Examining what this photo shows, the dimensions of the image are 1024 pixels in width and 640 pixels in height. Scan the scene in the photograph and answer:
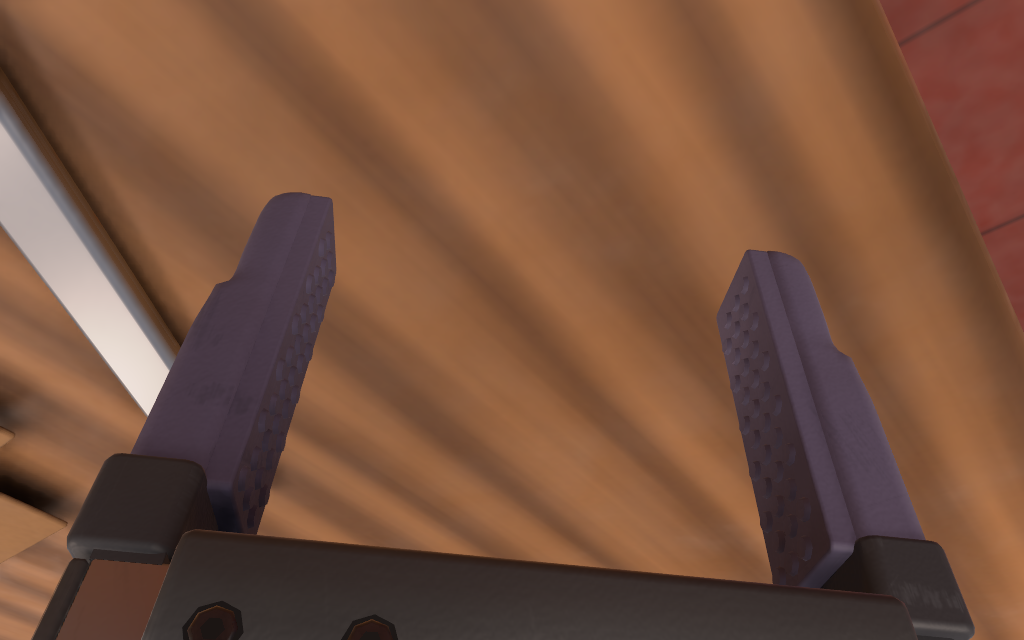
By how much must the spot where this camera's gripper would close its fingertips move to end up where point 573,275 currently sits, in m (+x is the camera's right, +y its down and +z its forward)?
(0.016, -0.004, 0.118)

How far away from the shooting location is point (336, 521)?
1.205 ft

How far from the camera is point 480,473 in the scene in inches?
13.11

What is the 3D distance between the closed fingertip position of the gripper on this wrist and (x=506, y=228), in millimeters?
107

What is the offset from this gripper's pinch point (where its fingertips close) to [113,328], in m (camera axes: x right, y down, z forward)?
(-0.142, 0.013, 0.129)

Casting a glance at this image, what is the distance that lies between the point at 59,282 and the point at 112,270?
0.063 feet

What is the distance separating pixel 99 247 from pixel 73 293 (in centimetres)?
2.4

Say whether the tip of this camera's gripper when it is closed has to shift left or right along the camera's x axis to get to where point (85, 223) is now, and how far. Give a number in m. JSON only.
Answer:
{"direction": "left", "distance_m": 0.134}

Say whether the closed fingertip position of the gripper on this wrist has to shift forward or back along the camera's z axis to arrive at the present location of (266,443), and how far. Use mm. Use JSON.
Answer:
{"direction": "back", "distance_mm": 35}

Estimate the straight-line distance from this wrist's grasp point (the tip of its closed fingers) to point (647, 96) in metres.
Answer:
0.09

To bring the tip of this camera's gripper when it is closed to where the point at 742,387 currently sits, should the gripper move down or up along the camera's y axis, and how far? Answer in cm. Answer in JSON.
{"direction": "down", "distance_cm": 2.1}

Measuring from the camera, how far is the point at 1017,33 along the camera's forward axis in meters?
1.04

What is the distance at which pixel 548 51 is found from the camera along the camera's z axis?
0.19 meters

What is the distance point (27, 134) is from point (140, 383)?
104 mm

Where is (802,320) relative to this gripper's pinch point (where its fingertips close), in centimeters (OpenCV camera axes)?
(4.0, 1.1, -1.6)

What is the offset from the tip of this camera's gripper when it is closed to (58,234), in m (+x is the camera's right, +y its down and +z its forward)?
(-0.143, -0.016, 0.100)

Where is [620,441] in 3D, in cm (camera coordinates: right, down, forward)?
(4.5, 5.1, 31.2)

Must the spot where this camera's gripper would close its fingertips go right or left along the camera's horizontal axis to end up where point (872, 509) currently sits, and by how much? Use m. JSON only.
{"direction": "right", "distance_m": 0.039}

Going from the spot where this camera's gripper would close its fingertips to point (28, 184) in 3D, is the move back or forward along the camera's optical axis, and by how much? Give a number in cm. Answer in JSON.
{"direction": "forward", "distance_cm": 8.7}

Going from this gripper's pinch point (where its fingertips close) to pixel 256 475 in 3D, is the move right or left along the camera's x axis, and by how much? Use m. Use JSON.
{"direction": "left", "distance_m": 0.036}
